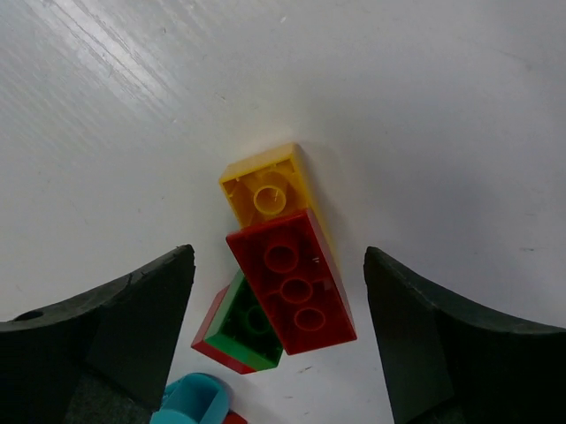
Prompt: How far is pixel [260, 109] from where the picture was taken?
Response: 14.5 cm.

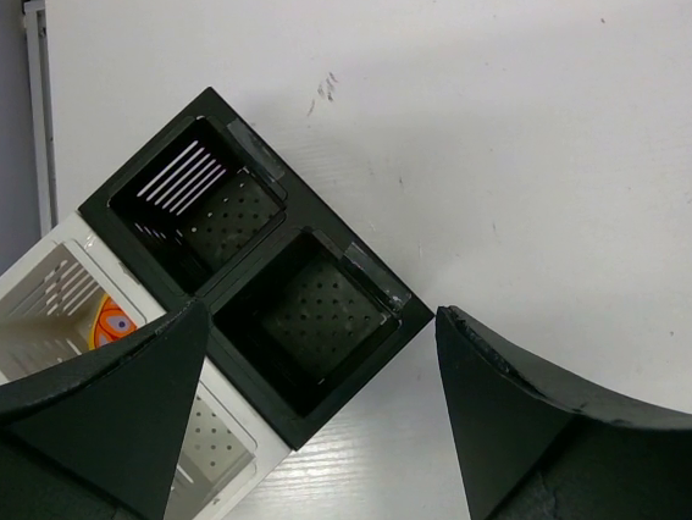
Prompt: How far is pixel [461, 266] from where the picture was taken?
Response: 39.4 cm.

